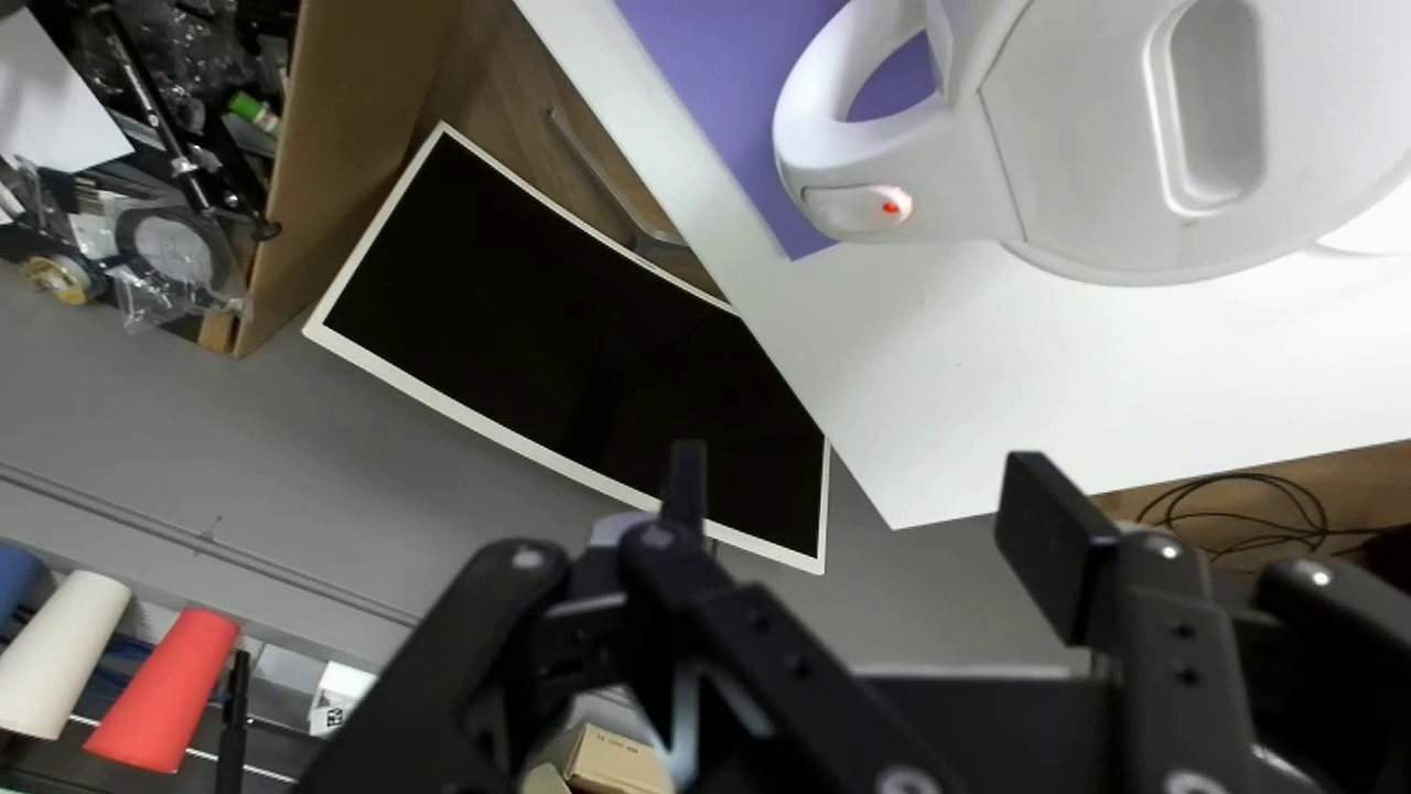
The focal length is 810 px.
[request] Sweeping your eyes across this photo in one direction, from which side, left or right, should you start so that the button at [849, 206] is seen before the black-screened monitor?
[reply] right
[request] Switching this landscape shot to portrait by rotating it 90 degrees to the right, is the button at [849, 206] above or below the black-screened monitor?
[reply] below
